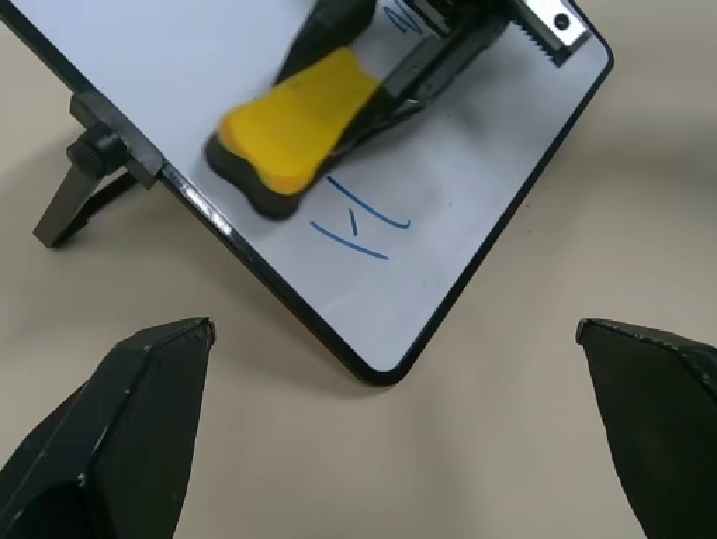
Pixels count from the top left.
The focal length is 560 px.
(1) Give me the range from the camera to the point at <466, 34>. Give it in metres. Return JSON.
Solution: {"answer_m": 0.197}
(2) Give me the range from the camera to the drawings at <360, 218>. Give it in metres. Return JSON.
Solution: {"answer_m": 0.204}
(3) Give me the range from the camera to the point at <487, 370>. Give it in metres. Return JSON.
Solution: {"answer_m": 0.195}
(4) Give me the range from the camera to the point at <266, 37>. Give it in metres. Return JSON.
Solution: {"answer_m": 0.211}
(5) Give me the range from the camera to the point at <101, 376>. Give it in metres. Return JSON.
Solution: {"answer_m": 0.070}
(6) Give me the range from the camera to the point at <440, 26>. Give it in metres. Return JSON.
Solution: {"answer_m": 0.216}
